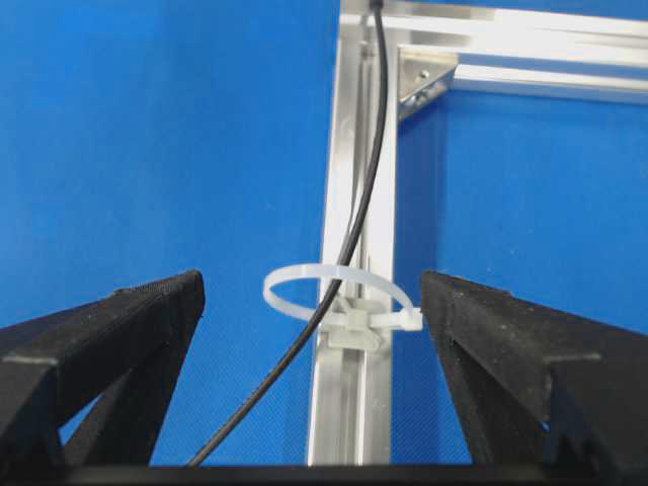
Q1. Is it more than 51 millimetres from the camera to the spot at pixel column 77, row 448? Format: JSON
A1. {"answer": true}

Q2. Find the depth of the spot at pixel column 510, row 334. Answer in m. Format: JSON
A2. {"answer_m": 0.108}

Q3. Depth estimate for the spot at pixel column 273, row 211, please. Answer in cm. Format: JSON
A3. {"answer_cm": 29.9}

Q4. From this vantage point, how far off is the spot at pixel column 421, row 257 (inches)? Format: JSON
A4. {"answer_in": 11.5}

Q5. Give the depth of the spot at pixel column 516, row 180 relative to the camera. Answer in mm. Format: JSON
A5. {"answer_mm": 311}

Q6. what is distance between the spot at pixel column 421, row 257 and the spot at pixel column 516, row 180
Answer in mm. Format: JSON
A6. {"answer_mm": 64}

